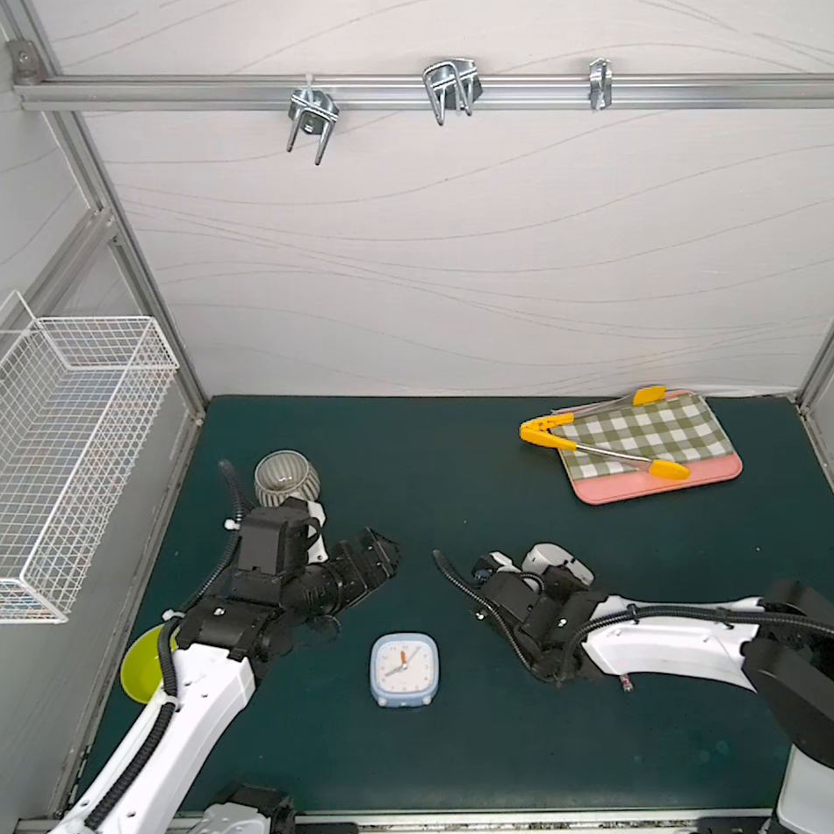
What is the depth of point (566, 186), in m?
0.938
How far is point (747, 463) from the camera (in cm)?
113.9
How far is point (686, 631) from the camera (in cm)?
55.3
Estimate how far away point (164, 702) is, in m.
0.481
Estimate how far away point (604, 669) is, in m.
0.634
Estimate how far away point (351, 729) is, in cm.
84.7
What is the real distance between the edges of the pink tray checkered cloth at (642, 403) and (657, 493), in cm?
19.9
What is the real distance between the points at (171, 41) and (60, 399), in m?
0.465
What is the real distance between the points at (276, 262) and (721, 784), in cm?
99.4
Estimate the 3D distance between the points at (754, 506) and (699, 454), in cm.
12.8
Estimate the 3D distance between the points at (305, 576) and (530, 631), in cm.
24.8
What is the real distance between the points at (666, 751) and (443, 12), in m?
0.966
